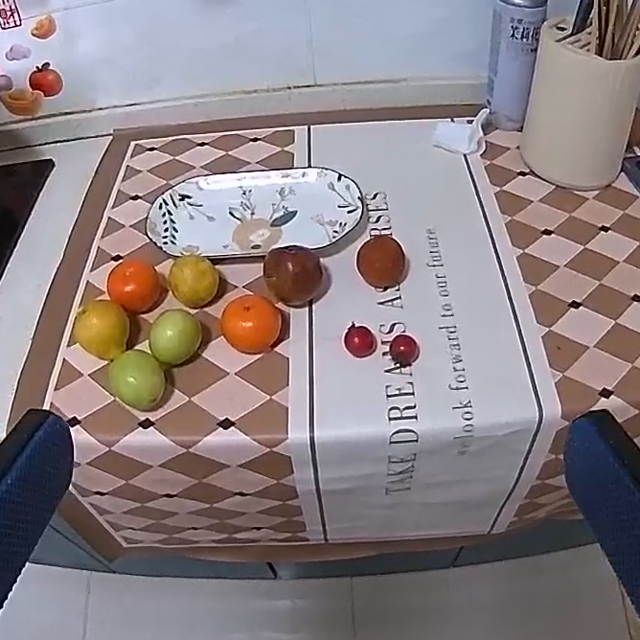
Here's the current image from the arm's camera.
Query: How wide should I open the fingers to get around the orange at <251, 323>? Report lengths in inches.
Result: 2.7
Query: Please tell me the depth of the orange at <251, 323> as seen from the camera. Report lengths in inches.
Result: 23.5
